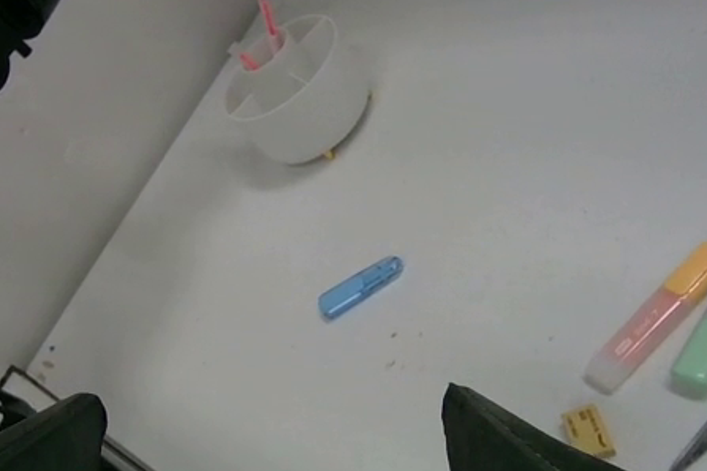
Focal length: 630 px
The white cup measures 0.13 m across.
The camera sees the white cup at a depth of 0.63 m.
